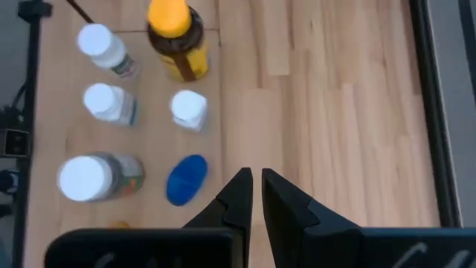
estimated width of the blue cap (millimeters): 41
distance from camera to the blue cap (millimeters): 298
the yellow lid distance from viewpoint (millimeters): 277
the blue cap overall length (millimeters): 69
